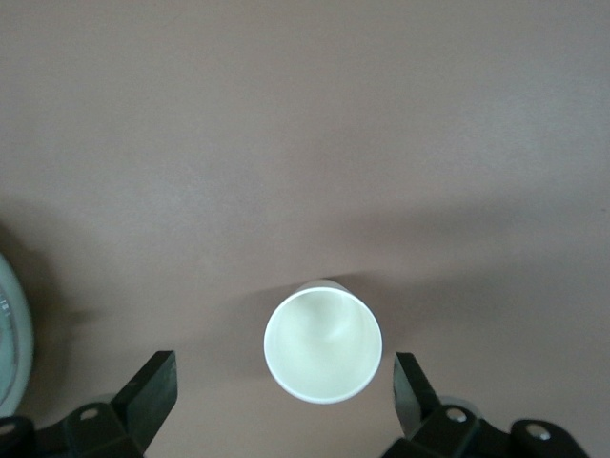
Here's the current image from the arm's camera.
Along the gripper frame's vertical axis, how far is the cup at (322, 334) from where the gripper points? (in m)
0.039 m down
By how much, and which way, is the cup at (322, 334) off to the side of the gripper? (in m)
0.023 m right
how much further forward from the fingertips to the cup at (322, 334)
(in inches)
about 6.0 in
